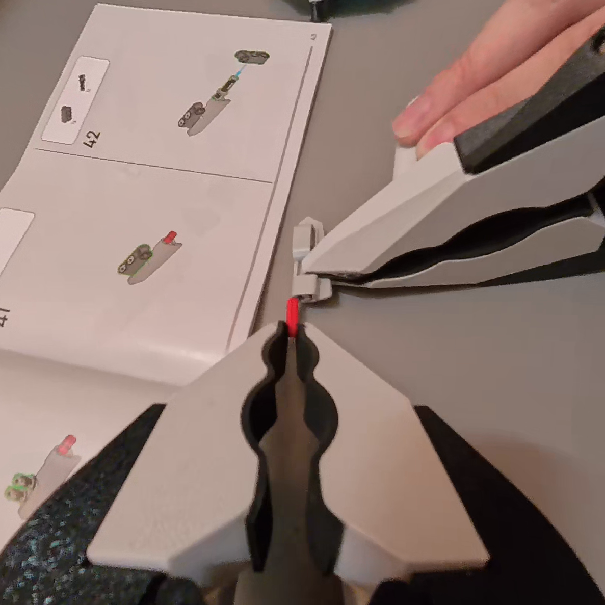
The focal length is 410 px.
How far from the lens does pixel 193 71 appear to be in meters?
0.224

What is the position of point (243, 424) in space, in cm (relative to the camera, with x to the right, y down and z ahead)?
(-1.3, 2.8, 8.7)

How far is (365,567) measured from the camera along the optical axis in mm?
62

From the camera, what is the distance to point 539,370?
6.04 inches

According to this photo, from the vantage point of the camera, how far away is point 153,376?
0.151 metres

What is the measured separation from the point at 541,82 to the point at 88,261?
166mm

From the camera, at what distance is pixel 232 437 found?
83 mm

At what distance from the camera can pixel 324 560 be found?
7.0 centimetres

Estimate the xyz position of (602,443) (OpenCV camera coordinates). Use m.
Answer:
(0.105, 0.051, 0.141)

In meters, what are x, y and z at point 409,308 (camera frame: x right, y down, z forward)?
(0.042, 0.005, 0.166)

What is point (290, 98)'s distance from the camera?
21.4 centimetres

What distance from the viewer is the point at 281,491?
13.5cm

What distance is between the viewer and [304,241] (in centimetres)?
16.8

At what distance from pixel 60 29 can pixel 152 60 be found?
0.057 metres
